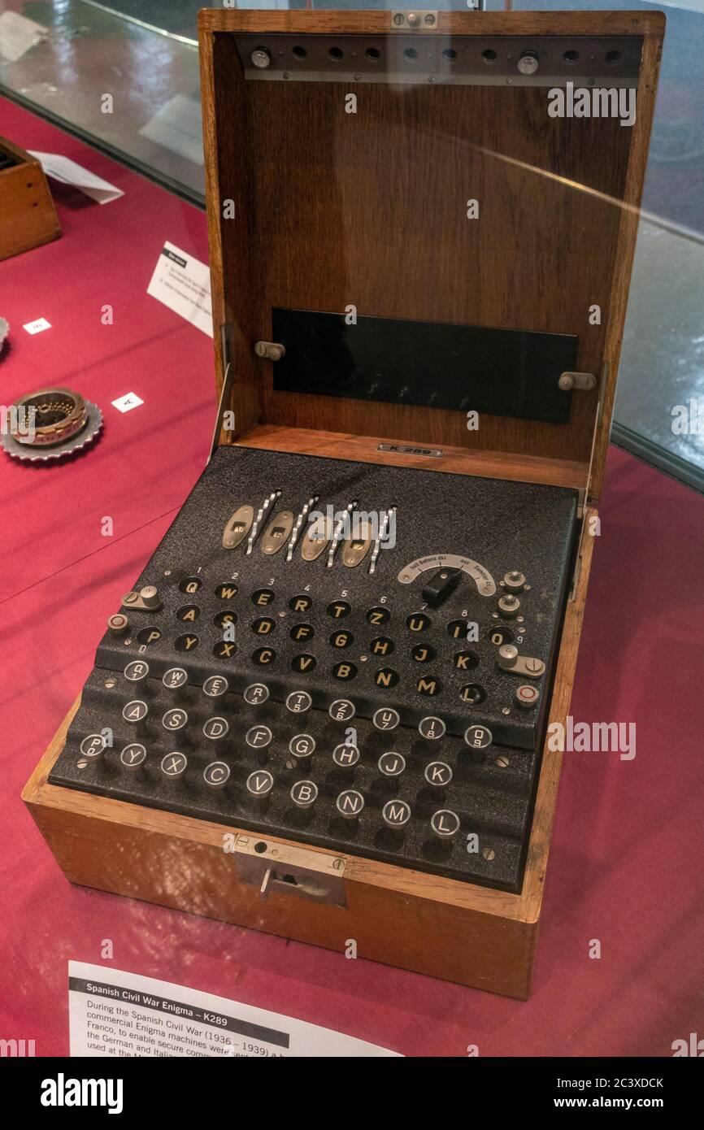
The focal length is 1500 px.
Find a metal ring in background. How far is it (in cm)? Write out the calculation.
Location: (49, 417)
Opposite edges: (10, 429), (84, 406)
Size in the image = sqrt((84 - 10)^2 + (429 - 406)^2) = 77 px
Real size ≈ 5.8 cm
Depth = focal length * real size / size in the image = 1500 * 5.8 / 77 = 113.0 cm
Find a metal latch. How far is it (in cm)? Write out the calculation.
Location: (290, 870)
Opposite edges: (233, 854), (344, 886)
Size in the image = sqrt((344 - 233)^2 + (886 - 854)^2) = 116 px
Real size ≈ 5.7 cm
Depth = focal length * real size / size in the image = 1500 * 5.7 / 116 = 73.7 cm
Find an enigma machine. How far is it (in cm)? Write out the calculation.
Location: (377, 492)
Opposite edges: (289, 932), (472, 17)
Size in the image = sqrt((472 - 289)^2 + (932 - 17)^2) = 933 px
Real size ≈ 52.3 cm
Depth = focal length * real size / size in the image = 1500 * 52.3 / 933 = 84.1 cm
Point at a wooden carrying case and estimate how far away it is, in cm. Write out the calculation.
Location: (423, 268)
Opposite edges: (309, 939), (458, 17)
Size in the image = sqrt((458 - 309)^2 + (939 - 17)^2) = 934 px
Real size ≈ 53.6 cm
Depth = focal length * real size / size in the image = 1500 * 53.6 / 934 = 86.1 cm
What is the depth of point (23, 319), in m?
1.25
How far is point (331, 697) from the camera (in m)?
0.79
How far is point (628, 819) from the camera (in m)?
0.84
